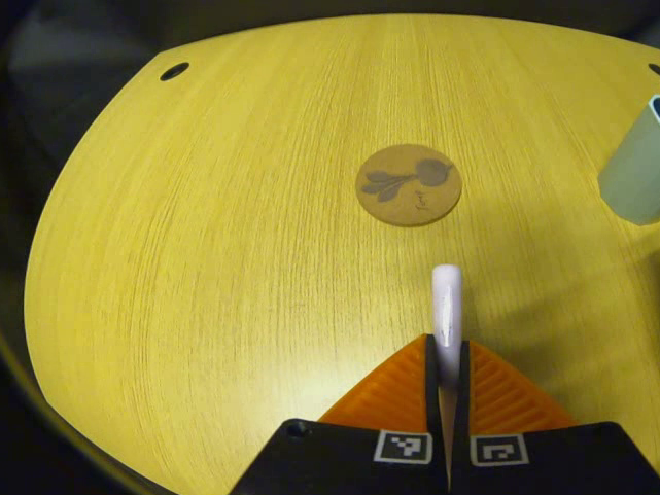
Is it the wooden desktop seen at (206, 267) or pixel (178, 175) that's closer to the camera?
wooden desktop seen at (206, 267)
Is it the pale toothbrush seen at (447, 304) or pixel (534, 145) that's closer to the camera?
pale toothbrush seen at (447, 304)
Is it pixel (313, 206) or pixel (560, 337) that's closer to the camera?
pixel (560, 337)
